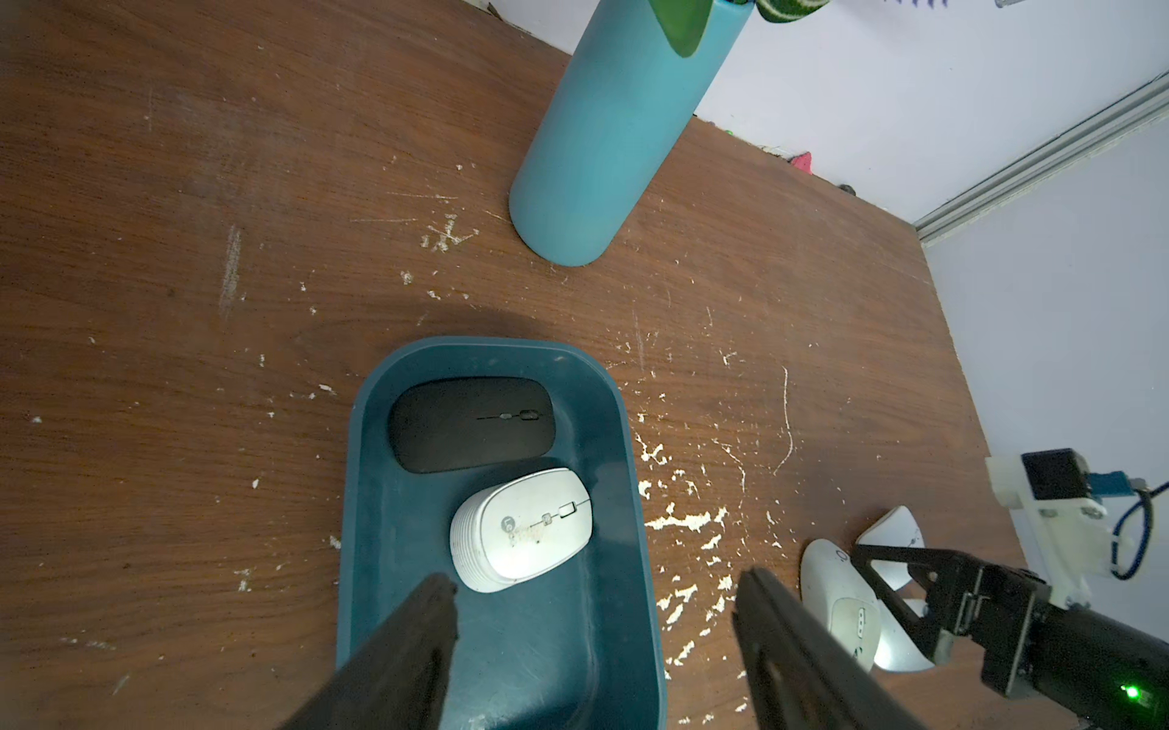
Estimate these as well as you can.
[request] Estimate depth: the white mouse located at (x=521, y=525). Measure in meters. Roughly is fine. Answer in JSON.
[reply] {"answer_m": 0.25}
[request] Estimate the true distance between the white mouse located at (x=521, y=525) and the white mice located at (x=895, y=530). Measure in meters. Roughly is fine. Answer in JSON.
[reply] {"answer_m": 0.41}
